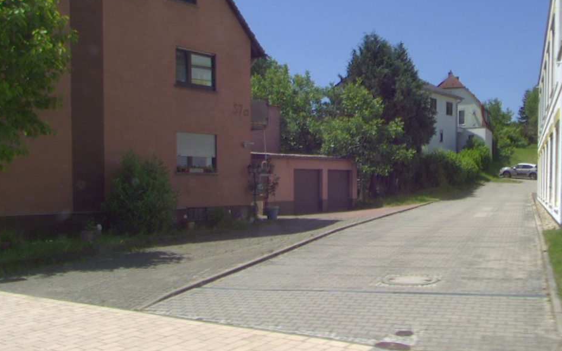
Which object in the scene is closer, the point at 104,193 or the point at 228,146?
the point at 104,193

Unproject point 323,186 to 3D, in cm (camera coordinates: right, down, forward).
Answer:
(227, 55, 3021)

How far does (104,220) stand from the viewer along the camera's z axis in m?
17.6

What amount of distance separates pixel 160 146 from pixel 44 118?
3743 mm

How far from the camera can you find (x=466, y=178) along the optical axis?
47.2 m

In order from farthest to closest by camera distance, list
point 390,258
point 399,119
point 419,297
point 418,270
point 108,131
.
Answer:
1. point 399,119
2. point 108,131
3. point 390,258
4. point 418,270
5. point 419,297

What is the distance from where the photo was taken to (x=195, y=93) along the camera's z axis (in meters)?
20.3

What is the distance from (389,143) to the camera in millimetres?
32818

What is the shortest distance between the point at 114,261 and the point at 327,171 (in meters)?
18.7

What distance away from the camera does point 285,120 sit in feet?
123

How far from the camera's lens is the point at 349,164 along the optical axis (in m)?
31.8

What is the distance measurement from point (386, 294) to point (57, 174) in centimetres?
1204

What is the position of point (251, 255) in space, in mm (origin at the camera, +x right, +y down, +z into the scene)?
(-588, 1544, 11701)

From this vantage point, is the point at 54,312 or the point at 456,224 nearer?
the point at 54,312

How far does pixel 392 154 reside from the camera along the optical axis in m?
31.4

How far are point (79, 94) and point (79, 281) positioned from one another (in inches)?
332

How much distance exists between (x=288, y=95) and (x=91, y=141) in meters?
21.6

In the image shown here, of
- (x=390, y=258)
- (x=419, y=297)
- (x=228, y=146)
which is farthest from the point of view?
(x=228, y=146)

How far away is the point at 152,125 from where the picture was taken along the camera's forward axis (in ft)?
62.6

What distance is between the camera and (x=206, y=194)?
20.6 meters

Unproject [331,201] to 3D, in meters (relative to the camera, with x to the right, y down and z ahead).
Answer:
(2.73, 1.33, 30.96)

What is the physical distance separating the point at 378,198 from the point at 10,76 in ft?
82.4
